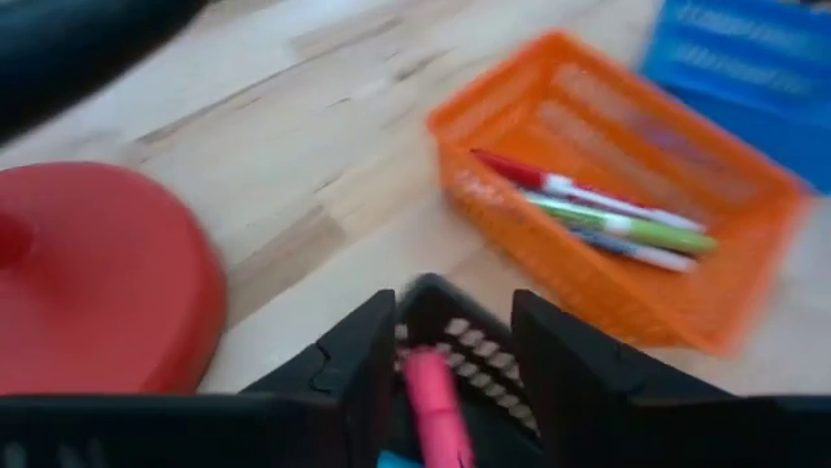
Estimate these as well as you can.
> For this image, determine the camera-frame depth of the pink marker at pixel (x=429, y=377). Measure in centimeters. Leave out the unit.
16.0
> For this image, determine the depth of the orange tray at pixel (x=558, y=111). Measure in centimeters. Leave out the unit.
25.7
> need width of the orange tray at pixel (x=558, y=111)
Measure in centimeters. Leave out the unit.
15.3
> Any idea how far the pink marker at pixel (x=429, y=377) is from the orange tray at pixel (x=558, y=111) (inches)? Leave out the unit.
7.2
